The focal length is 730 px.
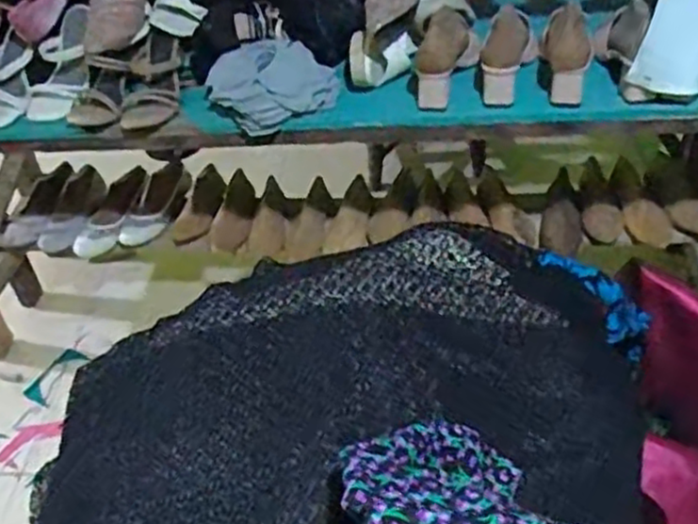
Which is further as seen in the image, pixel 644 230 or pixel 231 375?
pixel 644 230

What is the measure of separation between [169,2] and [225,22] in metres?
0.130

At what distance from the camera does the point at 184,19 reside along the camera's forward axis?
1.290m

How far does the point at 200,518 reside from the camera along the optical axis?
69.3 centimetres

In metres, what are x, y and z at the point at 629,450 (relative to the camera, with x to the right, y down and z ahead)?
(0.328, 0.221, 0.849)

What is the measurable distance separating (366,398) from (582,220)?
2.944 feet

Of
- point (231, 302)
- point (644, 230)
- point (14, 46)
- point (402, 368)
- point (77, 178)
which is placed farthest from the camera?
point (77, 178)

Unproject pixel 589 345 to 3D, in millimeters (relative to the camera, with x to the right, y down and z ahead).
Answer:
(279, 97, 844)

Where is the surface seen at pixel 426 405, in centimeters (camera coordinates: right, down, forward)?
(7.8, 14.4, 73.0)

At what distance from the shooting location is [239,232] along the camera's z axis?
1578 mm

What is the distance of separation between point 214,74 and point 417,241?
21.36 inches

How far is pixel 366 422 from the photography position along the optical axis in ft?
2.332

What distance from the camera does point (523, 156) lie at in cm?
206.9

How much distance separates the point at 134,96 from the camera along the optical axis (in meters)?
1.204

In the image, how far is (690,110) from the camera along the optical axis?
3.631 feet

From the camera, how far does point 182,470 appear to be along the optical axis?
0.732 meters

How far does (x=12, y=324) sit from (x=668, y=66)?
150.8 cm

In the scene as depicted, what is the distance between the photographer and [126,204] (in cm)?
162.6

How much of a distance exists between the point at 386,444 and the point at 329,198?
993 mm

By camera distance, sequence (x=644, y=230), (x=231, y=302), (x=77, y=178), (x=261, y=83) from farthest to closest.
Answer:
1. (x=77, y=178)
2. (x=644, y=230)
3. (x=261, y=83)
4. (x=231, y=302)

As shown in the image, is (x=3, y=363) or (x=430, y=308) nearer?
(x=430, y=308)

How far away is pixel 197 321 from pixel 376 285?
0.700ft
